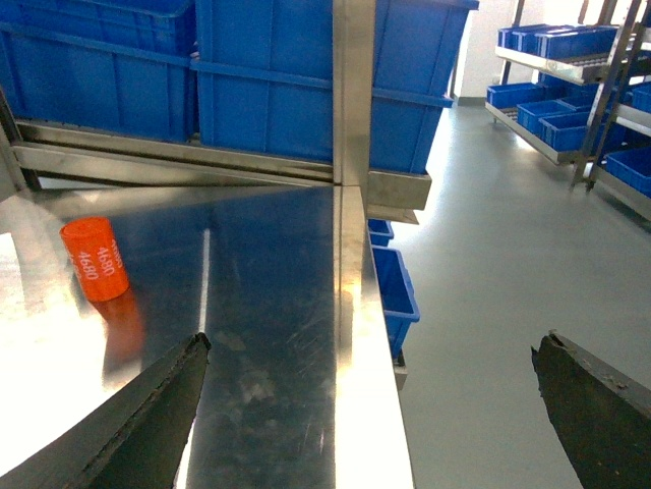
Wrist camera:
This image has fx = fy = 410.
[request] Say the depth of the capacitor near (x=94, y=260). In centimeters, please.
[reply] 42.9 centimeters
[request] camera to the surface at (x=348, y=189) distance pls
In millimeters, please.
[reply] 742 millimeters
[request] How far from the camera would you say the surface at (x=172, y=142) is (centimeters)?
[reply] 77.6 centimeters
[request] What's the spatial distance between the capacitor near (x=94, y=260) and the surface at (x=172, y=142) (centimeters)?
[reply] 41.4 centimeters
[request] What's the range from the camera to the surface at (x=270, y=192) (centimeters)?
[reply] 72.9 centimeters
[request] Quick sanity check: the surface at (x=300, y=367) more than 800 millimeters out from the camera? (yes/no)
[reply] No
